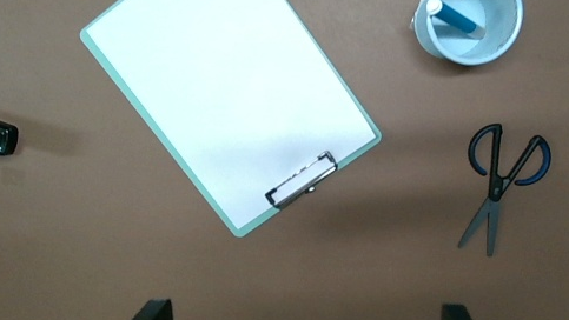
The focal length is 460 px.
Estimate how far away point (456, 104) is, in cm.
53.3
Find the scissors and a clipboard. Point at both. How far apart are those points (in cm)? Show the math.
Scissors: pixel (498, 182), depth: about 54.4 cm
Clipboard: pixel (205, 47), depth: about 52.9 cm
Difference across the image: about 38.1 cm
Depth difference = 54.4 - 52.9 = 1.5 cm
Distance = sqrt(difference across the image^2 + depth difference^2) = sqrt(38.1^2 + 1.5^2) = 38.1 cm
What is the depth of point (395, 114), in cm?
53.7
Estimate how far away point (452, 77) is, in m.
0.53
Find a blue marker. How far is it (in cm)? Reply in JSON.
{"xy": [438, 8], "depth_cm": 40.3}
